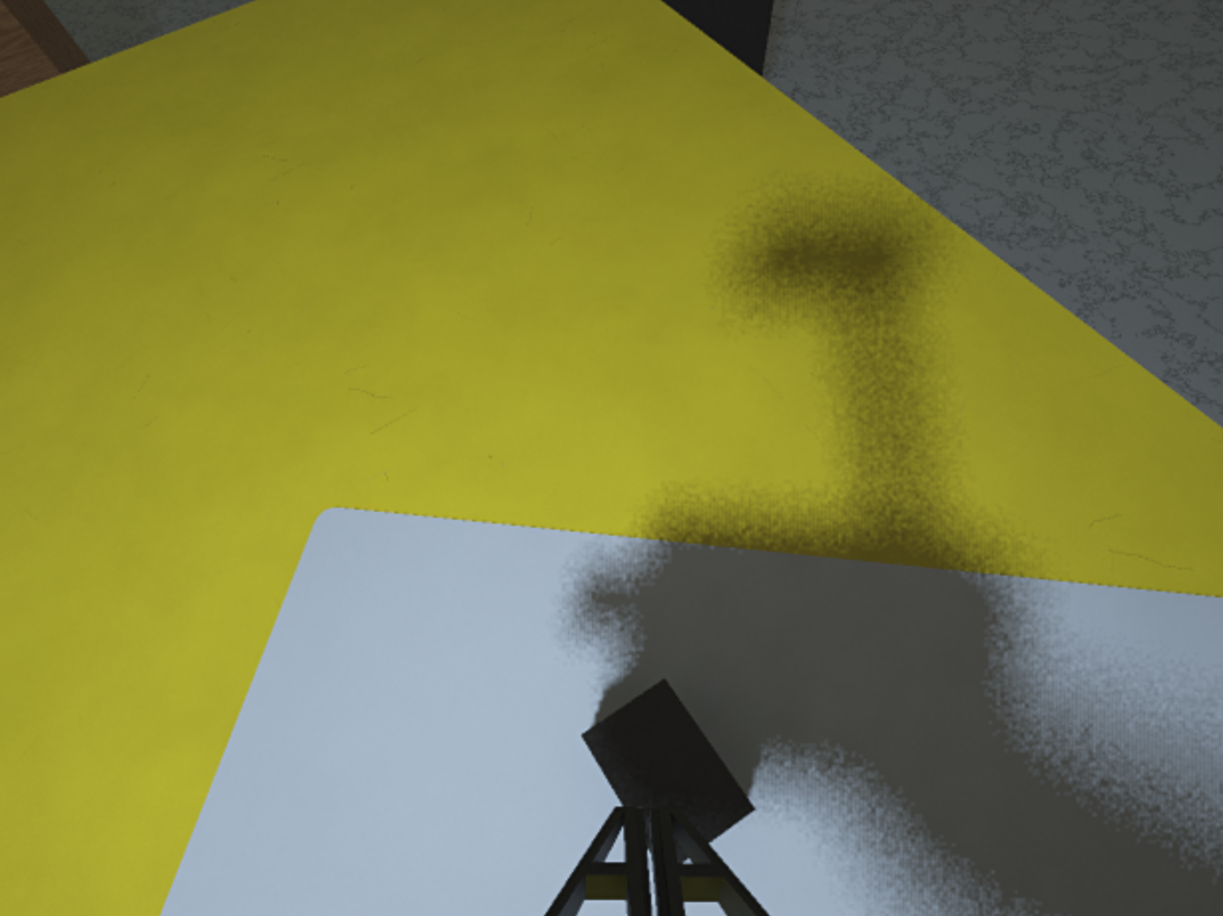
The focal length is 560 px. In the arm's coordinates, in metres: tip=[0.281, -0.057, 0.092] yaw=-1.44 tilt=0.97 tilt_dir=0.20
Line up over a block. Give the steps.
Block: pixel (666, 763)
Where the gripper would land if lowered vertically: (648, 807)
Error right in the picture ≈ 0.006 m
Error up in the picture ≈ 0.012 m
Picture right, in the arm's axes = (cos(yaw), sin(yaw)) = (cos(-1.44), sin(-1.44)) = (0.130, -0.991)
Picture up, in the arm's axes = (-sin(yaw), cos(yaw)) = (0.991, 0.130)
Move = error right × picture right + error up × picture up = 0.006 × (0.130, -0.991) + 0.012 × (0.991, 0.130) = (0.013, -0.004) m
Target = tip + move = (0.281, -0.057) + (0.013, -0.004) = (0.294, -0.061) m
Length of the move = √(0.013² + (-0.004)²) = 0.014 m
Lined up already (within 0.02 m)? 0.014 < 0.02, so yes
